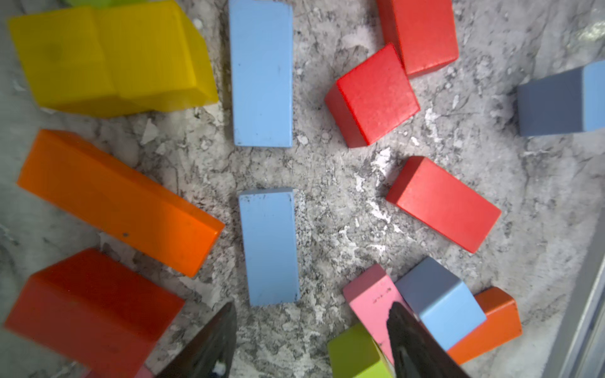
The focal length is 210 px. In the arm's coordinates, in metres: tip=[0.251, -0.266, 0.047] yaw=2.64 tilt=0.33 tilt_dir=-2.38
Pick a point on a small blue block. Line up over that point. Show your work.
Small blue block: at (267, 205)
Spot straight below the gripper: (303, 270)
Error right in the picture ≈ -0.019 m
Error up in the picture ≈ 0.042 m
Picture right, in the arm's axes = (cos(yaw), sin(yaw)) = (cos(2.64), sin(2.64)) = (-0.877, 0.481)
Picture up, in the arm's axes = (-sin(yaw), cos(yaw)) = (-0.481, -0.877)
Move = error right × picture right + error up × picture up = -0.019 × (-0.877, 0.481) + 0.042 × (-0.481, -0.877) = (-0.004, -0.046) m
Goal = tip + move = (0.251, -0.266) + (-0.004, -0.046) = (0.247, -0.312) m
Distance to move = √((-0.004)² + (-0.046)²) = 0.046 m
Lined up before moving (within 0.02 m)? 0.046 ≥ 0.02, so no
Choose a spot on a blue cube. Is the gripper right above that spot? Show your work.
Blue cube: at (435, 293)
Spot straight below the gripper: (303, 270)
Error right in the picture ≈ 0.070 m
Error up in the picture ≈ -0.004 m
Picture right, in the arm's axes = (cos(yaw), sin(yaw)) = (cos(2.64), sin(2.64)) = (-0.877, 0.481)
Picture up, in the arm's axes = (-sin(yaw), cos(yaw)) = (-0.481, -0.877)
Move = error right × picture right + error up × picture up = 0.070 × (-0.877, 0.481) + (-0.004) × (-0.481, -0.877) = (-0.059, 0.037) m
Goal = tip + move = (0.251, -0.266) + (-0.059, 0.037) = (0.192, -0.229) m
Distance to move = √((-0.059)² + 0.037²) = 0.070 m
Lined up (within 0.02 m)? 0.070 ≥ 0.02, so no
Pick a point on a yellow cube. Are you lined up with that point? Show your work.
Yellow cube: at (120, 60)
Spot straight below the gripper: (303, 270)
Error right in the picture ≈ -0.068 m
Error up in the picture ≈ 0.097 m
Picture right, in the arm's axes = (cos(yaw), sin(yaw)) = (cos(2.64), sin(2.64)) = (-0.877, 0.481)
Picture up, in the arm's axes = (-sin(yaw), cos(yaw)) = (-0.481, -0.877)
Move = error right × picture right + error up × picture up = -0.068 × (-0.877, 0.481) + 0.097 × (-0.481, -0.877) = (0.013, -0.118) m
Goal = tip + move = (0.251, -0.266) + (0.013, -0.118) = (0.264, -0.384) m
Distance to move = √(0.013² + (-0.118)²) = 0.119 m
Lined up (within 0.02 m)? 0.119 ≥ 0.02, so no
